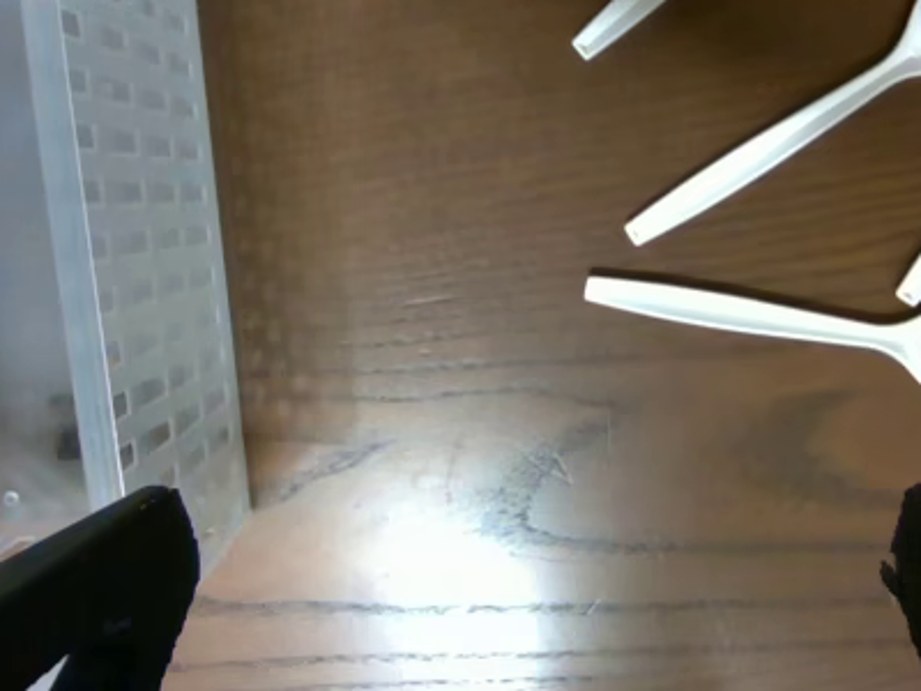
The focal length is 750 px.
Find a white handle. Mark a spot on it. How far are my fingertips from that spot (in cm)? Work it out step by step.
Where the fingertips would meet: at (528, 547), depth ≈ 9.5 cm
White handle: at (691, 307), depth ≈ 25.0 cm
Ahead = object depth - fingertip depth = 25.0 - 9.5 = 15.5 cm
Right of the fingertips ≈ 5.4 cm
Down from the fingertips ≈ -2.3 cm
Distance = √(ahead² + right² + down²) = √(15.5² + 5.4² + (-2.3)²) = 16.6 cm
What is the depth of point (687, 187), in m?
0.246
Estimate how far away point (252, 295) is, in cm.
26.0
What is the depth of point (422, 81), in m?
0.249
